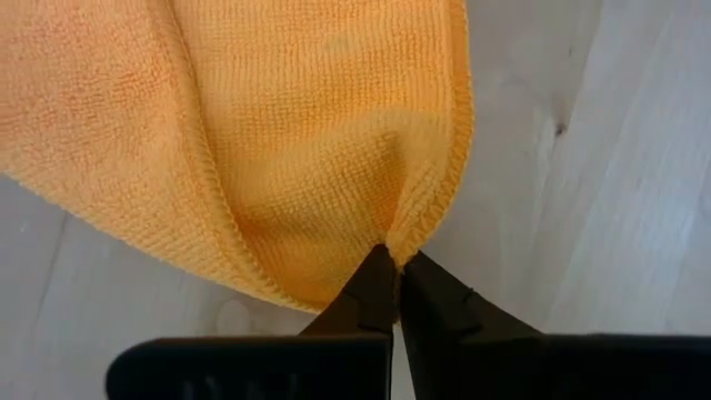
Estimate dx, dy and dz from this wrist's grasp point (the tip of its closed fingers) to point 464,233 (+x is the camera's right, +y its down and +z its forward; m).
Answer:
(0.020, -0.011, -0.009)

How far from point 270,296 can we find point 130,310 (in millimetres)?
44

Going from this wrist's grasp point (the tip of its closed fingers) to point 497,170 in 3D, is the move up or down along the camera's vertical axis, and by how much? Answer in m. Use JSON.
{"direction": "up", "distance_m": 0.028}

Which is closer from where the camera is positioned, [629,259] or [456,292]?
[456,292]

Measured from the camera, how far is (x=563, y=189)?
10.0cm

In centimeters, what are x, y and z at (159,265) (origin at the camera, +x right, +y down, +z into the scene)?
(-5.9, 1.8, 10.5)

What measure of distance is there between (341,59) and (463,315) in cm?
7.7

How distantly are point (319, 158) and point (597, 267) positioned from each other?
0.273 ft

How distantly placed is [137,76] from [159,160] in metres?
0.03

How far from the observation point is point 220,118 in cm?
10.4

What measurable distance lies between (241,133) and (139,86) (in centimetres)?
3.2

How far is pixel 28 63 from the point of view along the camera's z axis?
0.10 meters

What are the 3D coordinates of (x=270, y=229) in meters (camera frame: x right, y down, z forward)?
(-0.025, 0.007, 0.102)

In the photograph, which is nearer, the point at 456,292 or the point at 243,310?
the point at 456,292

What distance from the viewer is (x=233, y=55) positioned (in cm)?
10.6

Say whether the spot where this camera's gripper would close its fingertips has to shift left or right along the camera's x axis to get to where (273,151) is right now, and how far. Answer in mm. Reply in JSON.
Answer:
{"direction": "left", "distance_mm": 35}

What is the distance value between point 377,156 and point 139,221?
6.7cm

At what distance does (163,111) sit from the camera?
10.2 centimetres

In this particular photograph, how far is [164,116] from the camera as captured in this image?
10.1 centimetres

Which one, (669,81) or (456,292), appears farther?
(669,81)

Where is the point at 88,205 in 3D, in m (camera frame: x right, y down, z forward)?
(-0.075, 0.000, 0.098)

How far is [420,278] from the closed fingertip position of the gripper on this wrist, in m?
0.03

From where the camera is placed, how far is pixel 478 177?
100 millimetres

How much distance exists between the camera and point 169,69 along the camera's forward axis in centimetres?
10.3

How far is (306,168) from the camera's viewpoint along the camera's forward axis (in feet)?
0.33
